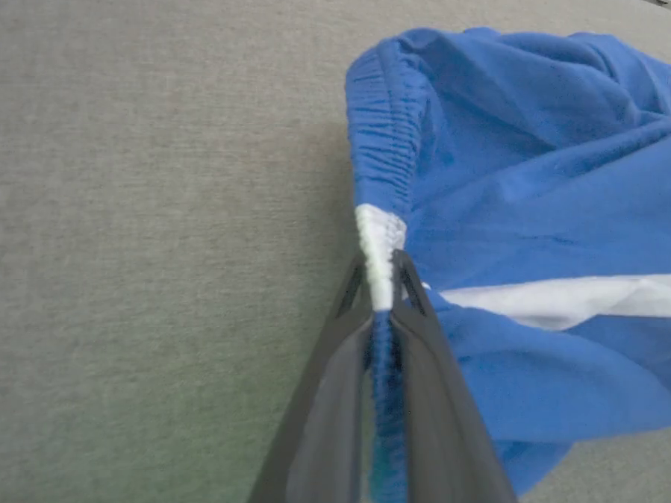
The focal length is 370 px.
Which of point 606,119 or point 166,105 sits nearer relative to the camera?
point 606,119

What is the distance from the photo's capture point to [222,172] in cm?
14.0

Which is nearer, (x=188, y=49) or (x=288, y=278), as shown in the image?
(x=288, y=278)

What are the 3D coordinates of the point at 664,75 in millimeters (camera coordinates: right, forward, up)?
(146, 141, 78)

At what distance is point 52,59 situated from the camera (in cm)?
14.2

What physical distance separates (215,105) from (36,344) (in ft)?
0.336

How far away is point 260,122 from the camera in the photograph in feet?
0.498

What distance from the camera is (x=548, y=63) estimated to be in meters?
0.111

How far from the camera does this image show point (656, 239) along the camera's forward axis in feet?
0.377

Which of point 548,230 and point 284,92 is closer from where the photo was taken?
point 548,230

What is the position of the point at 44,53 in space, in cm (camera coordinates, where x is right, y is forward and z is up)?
(-11.3, 14.2, 7.7)

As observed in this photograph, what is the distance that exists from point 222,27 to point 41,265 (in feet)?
0.407

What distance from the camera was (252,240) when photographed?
135 mm

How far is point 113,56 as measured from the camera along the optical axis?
0.148 meters

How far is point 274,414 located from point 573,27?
0.325 meters

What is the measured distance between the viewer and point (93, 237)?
0.124m

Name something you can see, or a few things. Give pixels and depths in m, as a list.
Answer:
- gathered waistband (384, 138): 0.096 m

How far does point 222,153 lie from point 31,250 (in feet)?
0.224
